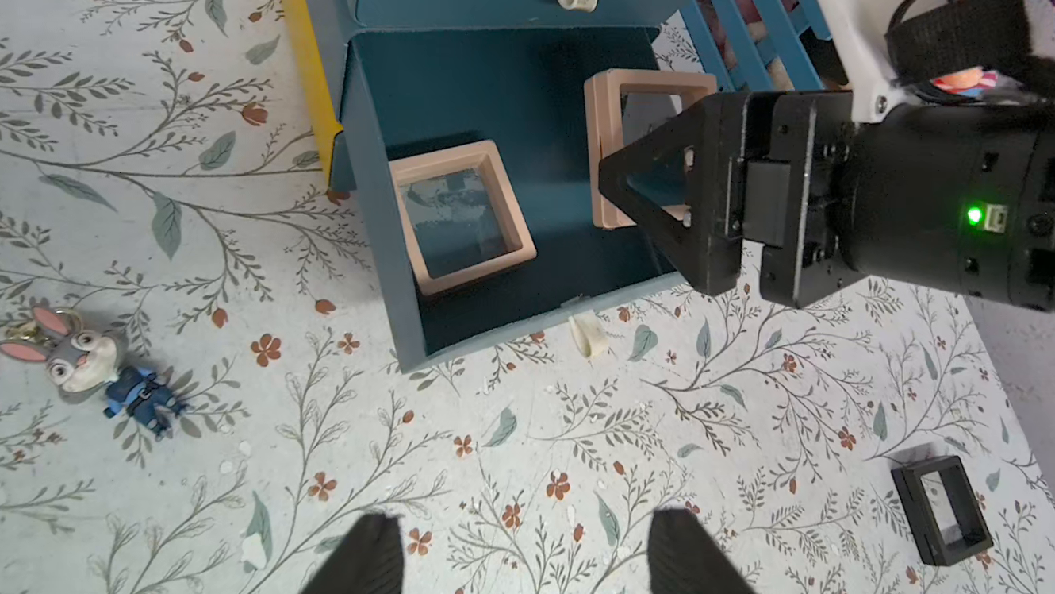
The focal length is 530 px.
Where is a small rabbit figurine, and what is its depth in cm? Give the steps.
Location: (81, 355)
Edge pixels: (26, 322), (168, 426)
Size in the image = √((168 - 26)² + (426 - 322)²) = 176 px
True size ≈ 8.5 cm
Depth = focal length × true size / size in the image = 530 × 8.5 / 176 = 25.6 cm
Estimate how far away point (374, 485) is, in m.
0.304
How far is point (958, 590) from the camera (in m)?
0.456
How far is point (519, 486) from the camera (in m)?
0.337
